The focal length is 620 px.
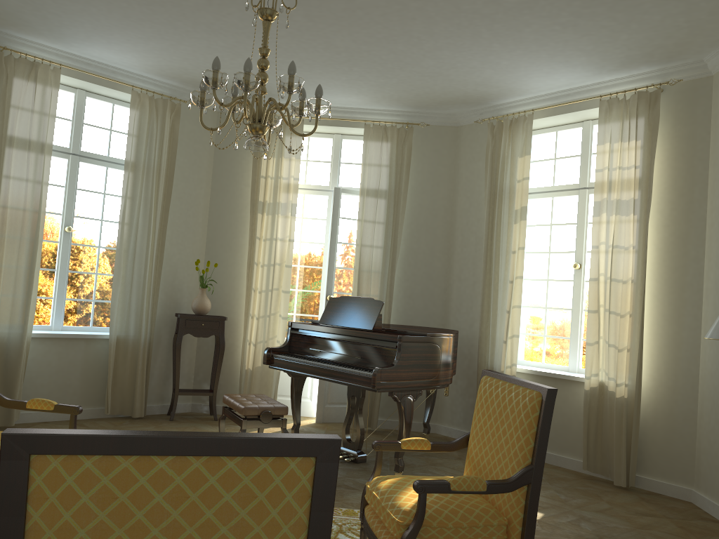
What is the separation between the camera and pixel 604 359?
18.2ft

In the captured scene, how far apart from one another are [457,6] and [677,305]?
303 centimetres

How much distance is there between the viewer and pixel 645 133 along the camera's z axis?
5362 millimetres

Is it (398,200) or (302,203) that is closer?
(398,200)

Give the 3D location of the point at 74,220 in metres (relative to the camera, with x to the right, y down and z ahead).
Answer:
(-2.99, -0.51, 6.53)

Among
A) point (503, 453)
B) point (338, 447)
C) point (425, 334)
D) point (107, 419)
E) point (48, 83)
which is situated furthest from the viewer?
point (107, 419)

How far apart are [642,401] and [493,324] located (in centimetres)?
158

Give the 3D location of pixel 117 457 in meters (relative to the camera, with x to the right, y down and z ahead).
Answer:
(-0.48, 0.37, 1.23)

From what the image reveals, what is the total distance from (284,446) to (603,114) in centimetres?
527

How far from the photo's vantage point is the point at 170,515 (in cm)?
127

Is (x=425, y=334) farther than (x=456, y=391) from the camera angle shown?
No

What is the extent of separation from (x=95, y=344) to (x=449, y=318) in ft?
12.4

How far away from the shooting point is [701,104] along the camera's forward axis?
205 inches

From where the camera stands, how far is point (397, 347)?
4849 mm

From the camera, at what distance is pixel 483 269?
643 centimetres

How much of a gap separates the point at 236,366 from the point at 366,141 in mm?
2959

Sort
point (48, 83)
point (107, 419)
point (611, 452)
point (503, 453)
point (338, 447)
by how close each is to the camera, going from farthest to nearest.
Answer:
point (107, 419)
point (48, 83)
point (611, 452)
point (503, 453)
point (338, 447)

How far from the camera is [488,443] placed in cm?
293

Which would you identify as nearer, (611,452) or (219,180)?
(611,452)

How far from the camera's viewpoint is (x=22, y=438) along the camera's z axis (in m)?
1.18

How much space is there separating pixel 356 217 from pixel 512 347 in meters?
2.37

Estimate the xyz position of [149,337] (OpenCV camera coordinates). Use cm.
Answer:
(-224, 73, 665)

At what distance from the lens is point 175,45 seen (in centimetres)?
569
